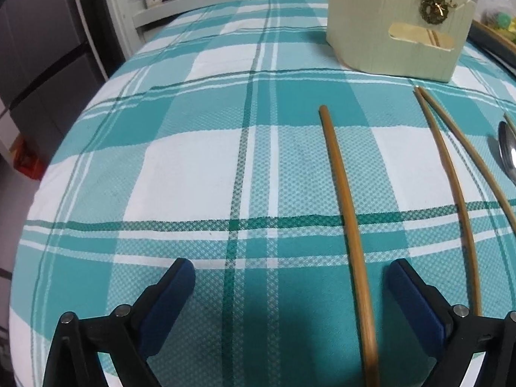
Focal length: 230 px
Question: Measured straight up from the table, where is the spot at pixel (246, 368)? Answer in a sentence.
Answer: Its height is 0.0 inches.

